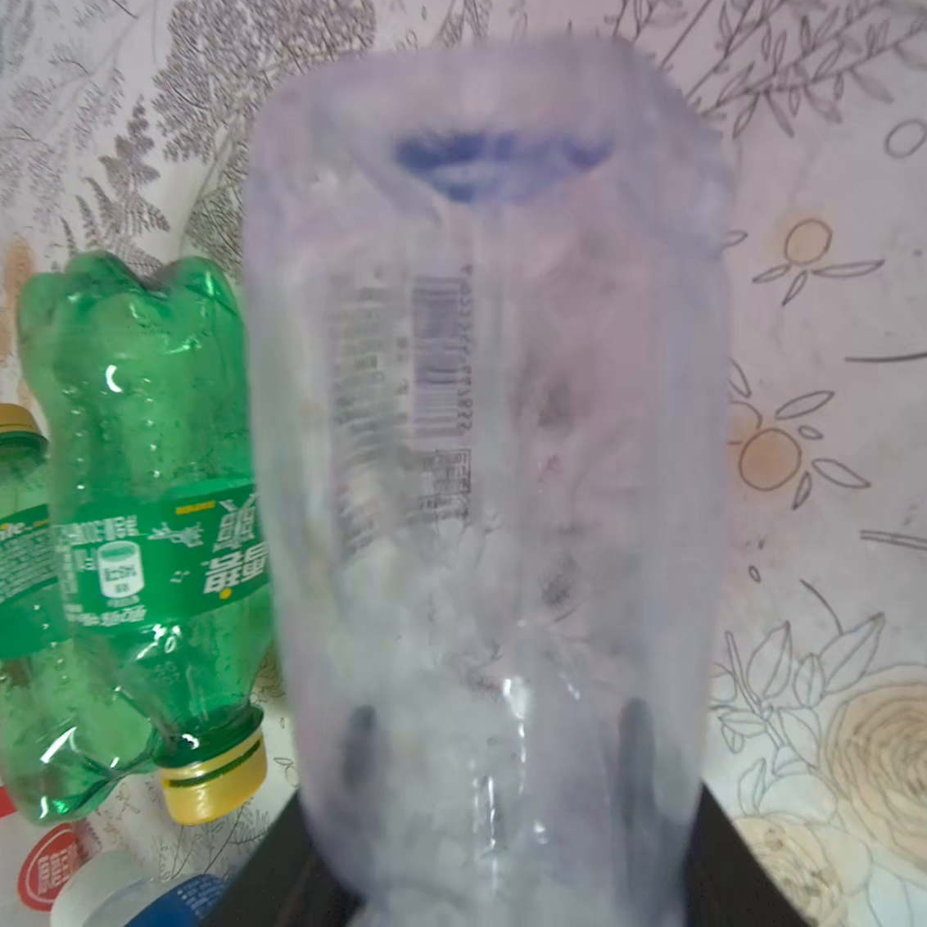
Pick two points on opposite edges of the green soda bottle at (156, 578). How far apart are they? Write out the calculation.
Real size ≈ 16.2 cm
Opposite edges: (123, 264), (182, 823)
Apparent size = √((182 - 123)² + (823 - 264)²) = 562 px
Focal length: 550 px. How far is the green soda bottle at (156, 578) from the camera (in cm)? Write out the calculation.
Distance = focal length × real size / apparent size = 550 × 16.2 / 562 = 15.9 cm
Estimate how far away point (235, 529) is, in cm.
16.7
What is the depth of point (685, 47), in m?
0.121
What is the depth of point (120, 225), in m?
0.241
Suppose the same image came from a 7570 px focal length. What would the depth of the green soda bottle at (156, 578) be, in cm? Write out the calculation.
Distance = focal length × real size / apparent size = 7570 × 16.2 / 562 = 218.2 cm
